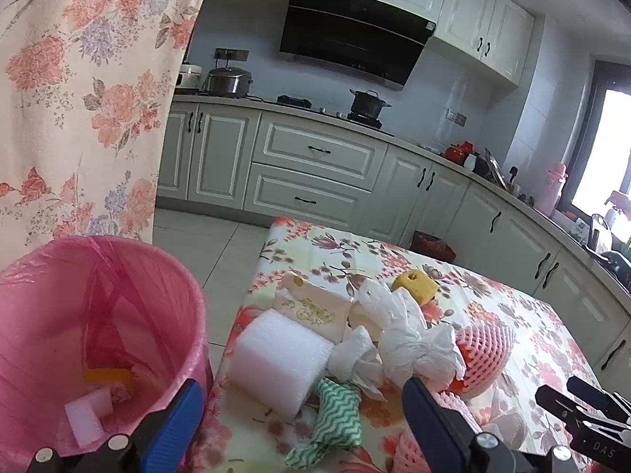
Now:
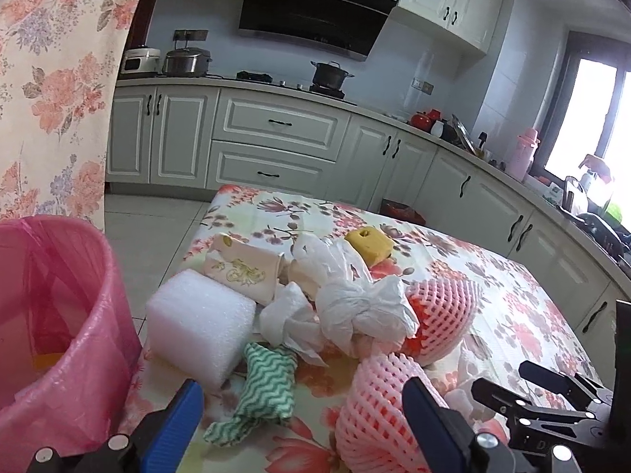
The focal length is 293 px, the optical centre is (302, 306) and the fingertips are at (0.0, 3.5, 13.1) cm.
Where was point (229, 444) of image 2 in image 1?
[305, 467]
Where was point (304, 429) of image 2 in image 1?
[365, 454]
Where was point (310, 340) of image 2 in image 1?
[374, 378]
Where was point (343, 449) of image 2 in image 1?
[400, 472]
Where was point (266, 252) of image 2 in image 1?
[335, 295]
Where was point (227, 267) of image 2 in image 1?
[297, 306]
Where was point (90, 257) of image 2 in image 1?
[165, 285]
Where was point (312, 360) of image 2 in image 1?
[374, 395]
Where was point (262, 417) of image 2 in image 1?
[335, 444]
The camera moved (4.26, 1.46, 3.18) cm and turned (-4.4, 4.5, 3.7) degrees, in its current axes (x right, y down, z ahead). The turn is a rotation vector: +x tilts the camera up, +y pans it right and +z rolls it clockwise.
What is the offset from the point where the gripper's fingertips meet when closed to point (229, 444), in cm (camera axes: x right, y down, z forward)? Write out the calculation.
In image 1: (305, 467)
Lens distortion: too large to triangulate
Depth by eye ≈ 17.6 cm
Right of the camera ≈ -4.9 cm
Down from the camera ≈ 9.2 cm
From the fingertips = (right, down, depth) - fingertips = (-4.9, 9.2, 17.6) - (0.0, 3.5, 13.1) = (-4.9, 5.7, 4.5) cm
Would the fingertips close on that exact spot? no
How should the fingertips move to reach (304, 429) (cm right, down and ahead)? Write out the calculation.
In image 1: (365, 454)
Lens distortion: too large to triangulate
Depth by eye ≈ 20.9 cm
Right of the camera ≈ 0.2 cm
Down from the camera ≈ 9.3 cm
From the fingertips = (right, down, depth) - fingertips = (0.2, 9.3, 20.9) - (0.0, 3.5, 13.1) = (0.2, 5.8, 7.8) cm
Would the fingertips close on that exact spot? no
